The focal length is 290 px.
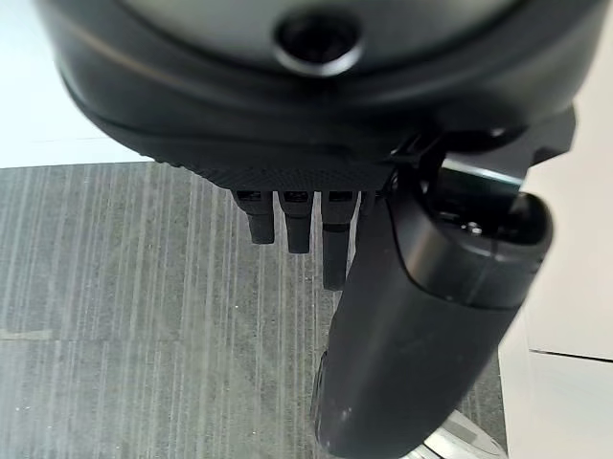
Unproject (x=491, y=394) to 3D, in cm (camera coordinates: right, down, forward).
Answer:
(32.9, 29.4, 55.6)

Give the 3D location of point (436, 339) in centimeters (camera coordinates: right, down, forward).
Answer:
(2.4, 2.1, 6.1)

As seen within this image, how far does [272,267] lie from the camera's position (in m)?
0.61

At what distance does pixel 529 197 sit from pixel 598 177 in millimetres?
401

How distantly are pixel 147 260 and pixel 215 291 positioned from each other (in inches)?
6.64

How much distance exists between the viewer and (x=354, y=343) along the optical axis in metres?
0.07

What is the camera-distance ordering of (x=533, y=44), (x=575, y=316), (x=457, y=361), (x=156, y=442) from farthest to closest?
(x=156, y=442), (x=575, y=316), (x=457, y=361), (x=533, y=44)

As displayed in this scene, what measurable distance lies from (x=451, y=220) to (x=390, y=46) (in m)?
0.04

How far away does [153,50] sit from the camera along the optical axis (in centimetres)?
4.5

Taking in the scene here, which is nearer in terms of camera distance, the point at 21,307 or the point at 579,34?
the point at 579,34

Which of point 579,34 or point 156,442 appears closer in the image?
point 579,34

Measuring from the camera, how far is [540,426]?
1.447ft

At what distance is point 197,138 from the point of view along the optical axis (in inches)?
2.19

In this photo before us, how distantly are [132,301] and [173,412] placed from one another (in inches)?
9.65

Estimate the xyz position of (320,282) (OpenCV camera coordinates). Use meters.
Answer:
(0.000, 0.085, 0.600)

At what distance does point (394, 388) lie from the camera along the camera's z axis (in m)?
0.07

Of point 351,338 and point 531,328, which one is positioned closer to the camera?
point 351,338

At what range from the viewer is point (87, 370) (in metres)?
0.61

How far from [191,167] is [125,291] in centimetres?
69.7

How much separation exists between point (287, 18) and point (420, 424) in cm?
9.2

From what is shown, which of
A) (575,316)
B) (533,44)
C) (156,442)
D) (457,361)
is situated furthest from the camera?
(156,442)

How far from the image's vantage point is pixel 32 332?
0.63 m

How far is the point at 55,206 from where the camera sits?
67.8cm
